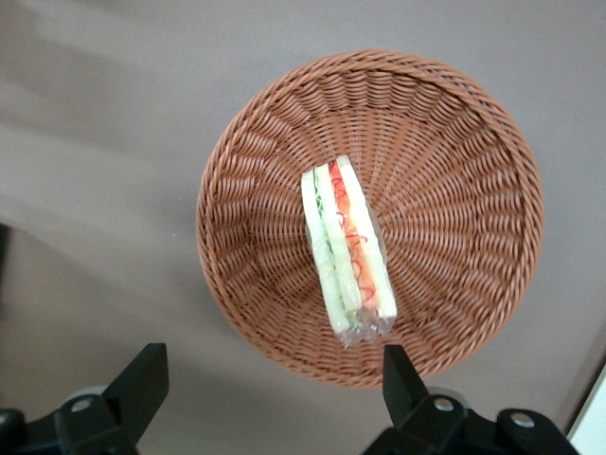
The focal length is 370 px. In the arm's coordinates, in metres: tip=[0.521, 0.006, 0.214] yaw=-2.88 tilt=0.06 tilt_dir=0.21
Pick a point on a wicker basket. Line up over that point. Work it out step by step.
Wicker basket: pixel (442, 160)
Where the gripper would land: (304, 252)
Gap right in the image ≈ 0.129 m
Gap up in the image ≈ 0.087 m
Image right, in the arm's axes = (cos(yaw), sin(yaw)) = (cos(-2.88), sin(-2.88)) = (-0.966, -0.259)
Image up, in the arm's axes = (-sin(yaw), cos(yaw)) = (0.259, -0.966)
Move = gap right × image right + gap up × image up = 0.129 × (-0.966, -0.259) + 0.087 × (0.259, -0.966) = (-0.102, -0.117) m
Target = tip + move = (0.521, 0.006) + (-0.102, -0.117) = (0.419, -0.111) m
Distance to move = √((-0.102)² + (-0.117)²) = 0.155 m
Already lined up (within 0.02 m)? 0.155 ≥ 0.02, so no
